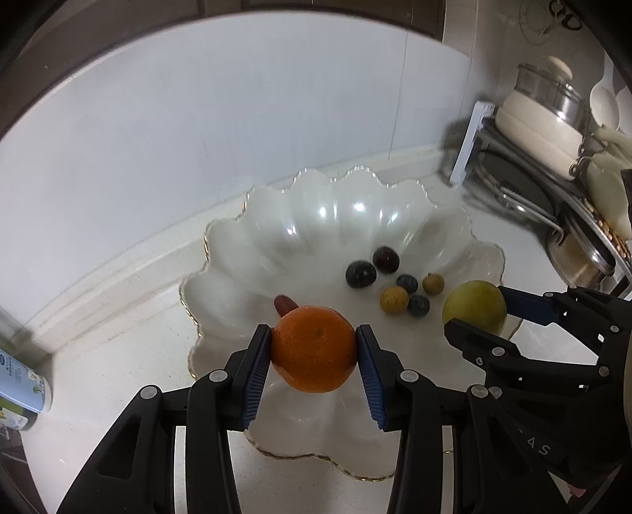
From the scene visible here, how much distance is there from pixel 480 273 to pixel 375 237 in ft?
0.405

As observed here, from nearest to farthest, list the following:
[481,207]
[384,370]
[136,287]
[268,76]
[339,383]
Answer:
[384,370] < [339,383] < [268,76] < [136,287] < [481,207]

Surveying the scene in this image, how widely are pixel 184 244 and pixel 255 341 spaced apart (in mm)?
182

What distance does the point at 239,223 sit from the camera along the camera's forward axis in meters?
0.222

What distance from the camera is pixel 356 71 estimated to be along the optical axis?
7.70 inches

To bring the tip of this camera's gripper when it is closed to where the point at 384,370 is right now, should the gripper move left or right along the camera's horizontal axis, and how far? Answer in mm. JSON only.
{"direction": "right", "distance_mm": 25}

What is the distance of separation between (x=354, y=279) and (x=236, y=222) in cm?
12.4

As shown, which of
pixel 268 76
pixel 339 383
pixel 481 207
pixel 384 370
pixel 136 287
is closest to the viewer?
pixel 384 370

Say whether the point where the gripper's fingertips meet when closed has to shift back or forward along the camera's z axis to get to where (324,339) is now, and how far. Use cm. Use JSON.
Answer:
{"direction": "back", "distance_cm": 2.6}

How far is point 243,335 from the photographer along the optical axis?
190 millimetres

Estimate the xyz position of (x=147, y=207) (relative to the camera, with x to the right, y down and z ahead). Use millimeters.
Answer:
(-160, -58, 189)

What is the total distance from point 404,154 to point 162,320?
1.315 feet

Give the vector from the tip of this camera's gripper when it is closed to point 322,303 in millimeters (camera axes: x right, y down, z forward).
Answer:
(8, -1, 100)

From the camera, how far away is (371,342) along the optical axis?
3.81 inches

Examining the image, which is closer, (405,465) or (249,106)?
(405,465)

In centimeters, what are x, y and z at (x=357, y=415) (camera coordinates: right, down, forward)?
(3.3, 11.2, 15.9)

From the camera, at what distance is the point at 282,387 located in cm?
17.1

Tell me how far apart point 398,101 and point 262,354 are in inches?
12.96

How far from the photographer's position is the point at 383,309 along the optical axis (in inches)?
8.53

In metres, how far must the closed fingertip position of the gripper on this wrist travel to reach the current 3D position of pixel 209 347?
0.079

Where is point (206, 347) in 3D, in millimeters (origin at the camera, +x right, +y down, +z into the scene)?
(-75, 55, 151)

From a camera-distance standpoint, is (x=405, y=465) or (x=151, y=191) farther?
(x=151, y=191)

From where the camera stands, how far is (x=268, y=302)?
0.739 ft

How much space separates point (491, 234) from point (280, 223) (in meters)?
0.322

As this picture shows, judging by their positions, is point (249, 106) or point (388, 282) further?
point (388, 282)

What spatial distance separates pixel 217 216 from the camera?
242 mm

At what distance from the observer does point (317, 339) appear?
10.4 centimetres
